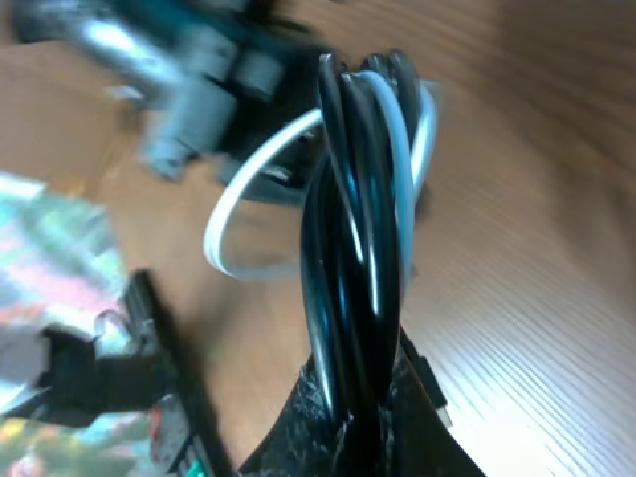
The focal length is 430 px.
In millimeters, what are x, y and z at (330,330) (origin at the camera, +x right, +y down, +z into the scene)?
(2, 17, 79)

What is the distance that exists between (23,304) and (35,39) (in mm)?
990

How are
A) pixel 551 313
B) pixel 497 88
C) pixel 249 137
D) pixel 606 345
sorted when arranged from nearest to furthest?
pixel 249 137, pixel 606 345, pixel 551 313, pixel 497 88

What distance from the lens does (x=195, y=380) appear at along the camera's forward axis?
50.7 centimetres

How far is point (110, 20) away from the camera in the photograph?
17.1cm

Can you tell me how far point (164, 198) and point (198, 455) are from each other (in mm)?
393

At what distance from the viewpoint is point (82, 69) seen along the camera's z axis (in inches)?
31.91

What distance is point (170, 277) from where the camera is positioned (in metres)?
0.613

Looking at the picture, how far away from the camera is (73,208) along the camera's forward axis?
3.088 feet

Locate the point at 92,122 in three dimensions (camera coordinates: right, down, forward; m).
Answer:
(-0.439, -0.227, 0.864)

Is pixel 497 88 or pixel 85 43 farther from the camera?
pixel 497 88

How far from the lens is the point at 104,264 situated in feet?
3.433

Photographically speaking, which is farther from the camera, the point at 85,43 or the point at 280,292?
the point at 280,292

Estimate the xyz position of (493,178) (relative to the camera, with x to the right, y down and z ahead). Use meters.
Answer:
(0.119, -0.041, 0.284)

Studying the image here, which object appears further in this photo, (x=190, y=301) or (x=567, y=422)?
(x=190, y=301)

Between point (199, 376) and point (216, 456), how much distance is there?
0.317 ft

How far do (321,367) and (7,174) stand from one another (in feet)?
3.196

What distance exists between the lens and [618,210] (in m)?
0.224

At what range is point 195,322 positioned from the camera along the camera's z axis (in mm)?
534

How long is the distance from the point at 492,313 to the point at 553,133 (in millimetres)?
120

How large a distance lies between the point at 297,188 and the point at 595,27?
8.73 inches

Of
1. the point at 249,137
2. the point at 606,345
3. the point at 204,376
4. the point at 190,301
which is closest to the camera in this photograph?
the point at 249,137

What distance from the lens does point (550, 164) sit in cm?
25.7
